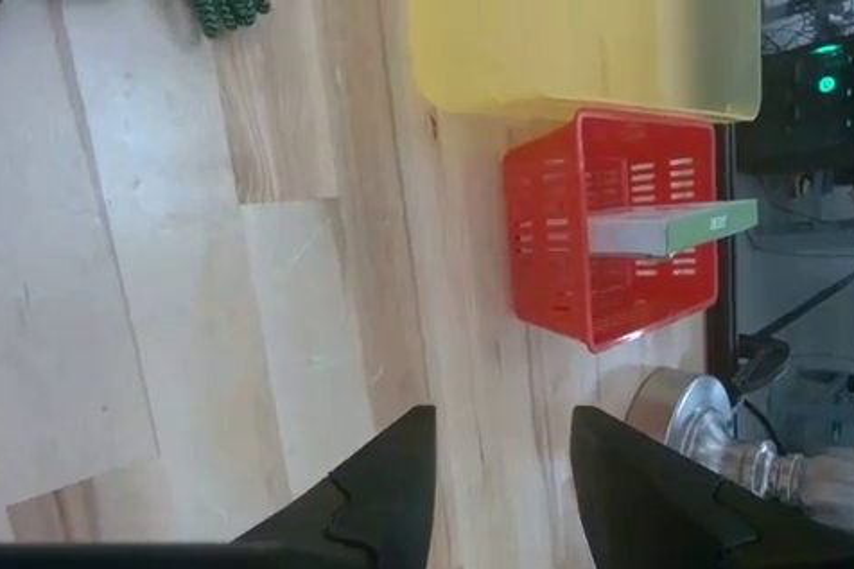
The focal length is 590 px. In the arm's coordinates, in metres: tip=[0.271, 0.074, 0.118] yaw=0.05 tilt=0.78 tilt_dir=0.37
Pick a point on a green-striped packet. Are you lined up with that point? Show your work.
Green-striped packet: at (675, 228)
Going straight down, the gripper lands at: (216, 339)
Error right in the picture ≈ 0.177 m
Error up in the picture ≈ 0.041 m
Picture right, in the arm's axes = (cos(yaw), sin(yaw)) = (cos(0.05), sin(0.05)) = (0.999, 0.050)
Picture up, in the arm's axes = (-sin(yaw), cos(yaw)) = (-0.050, 0.999)
Move = error right × picture right + error up × picture up = 0.177 × (0.999, 0.050) + 0.041 × (-0.050, 0.999) = (0.175, 0.050) m
Goal = tip + move = (0.271, 0.074) + (0.175, 0.050) = (0.446, 0.124) m
Distance to move = √(0.175² + 0.050²) = 0.182 m
Lined up (within 0.02 m)? 0.182 ≥ 0.02, so no
